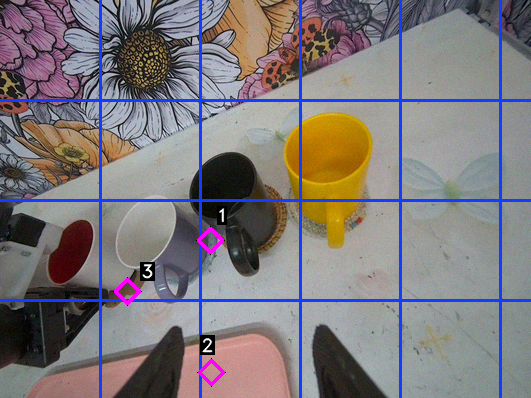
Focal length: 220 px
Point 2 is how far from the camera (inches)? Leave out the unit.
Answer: 10.3
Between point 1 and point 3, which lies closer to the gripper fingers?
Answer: point 1
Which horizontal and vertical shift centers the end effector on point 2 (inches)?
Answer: 1.6 left; 7.4 down
